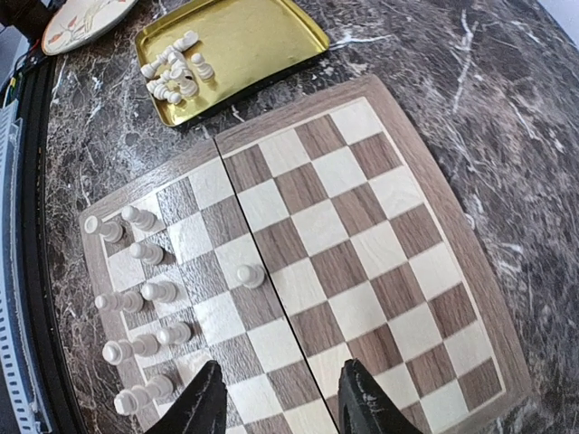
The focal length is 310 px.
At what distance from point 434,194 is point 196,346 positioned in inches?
7.79

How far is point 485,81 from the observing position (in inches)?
9.60

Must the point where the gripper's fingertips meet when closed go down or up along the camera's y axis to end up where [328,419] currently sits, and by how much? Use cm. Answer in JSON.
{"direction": "down", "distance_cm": 8.2}

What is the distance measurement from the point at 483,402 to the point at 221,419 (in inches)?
7.44

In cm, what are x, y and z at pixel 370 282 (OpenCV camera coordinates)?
(5.8, 4.2, 19.3)

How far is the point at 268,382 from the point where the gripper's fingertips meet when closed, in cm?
10.8

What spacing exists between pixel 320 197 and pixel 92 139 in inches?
9.96

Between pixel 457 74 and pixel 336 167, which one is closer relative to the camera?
pixel 336 167

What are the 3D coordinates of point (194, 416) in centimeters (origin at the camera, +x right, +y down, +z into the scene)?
(-2.1, 4.8, 6.2)

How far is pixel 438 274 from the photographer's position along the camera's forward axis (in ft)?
0.617

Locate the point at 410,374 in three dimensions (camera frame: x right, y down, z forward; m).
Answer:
(0.085, 0.103, 0.174)

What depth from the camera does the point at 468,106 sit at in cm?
24.0

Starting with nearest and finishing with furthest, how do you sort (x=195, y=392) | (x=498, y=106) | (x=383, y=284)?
(x=195, y=392)
(x=383, y=284)
(x=498, y=106)

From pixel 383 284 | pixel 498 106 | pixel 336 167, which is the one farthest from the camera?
pixel 498 106

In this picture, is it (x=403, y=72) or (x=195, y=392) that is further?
(x=403, y=72)

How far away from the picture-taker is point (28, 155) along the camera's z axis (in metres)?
0.300

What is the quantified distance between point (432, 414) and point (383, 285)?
0.101 m

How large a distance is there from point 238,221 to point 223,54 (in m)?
0.185

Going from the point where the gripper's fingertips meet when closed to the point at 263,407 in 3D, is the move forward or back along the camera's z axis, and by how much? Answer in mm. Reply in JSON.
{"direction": "forward", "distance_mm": 88}

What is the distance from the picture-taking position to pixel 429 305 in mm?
184

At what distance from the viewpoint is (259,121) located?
23.2 cm

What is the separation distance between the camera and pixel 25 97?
33.3 centimetres

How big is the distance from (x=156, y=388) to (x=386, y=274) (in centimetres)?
17.4

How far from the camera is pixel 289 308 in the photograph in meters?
0.196

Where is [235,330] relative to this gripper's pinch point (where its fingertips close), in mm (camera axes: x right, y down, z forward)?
(-31, 23, 103)

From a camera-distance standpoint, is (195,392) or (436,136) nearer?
(195,392)

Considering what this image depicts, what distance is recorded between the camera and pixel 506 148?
0.741ft
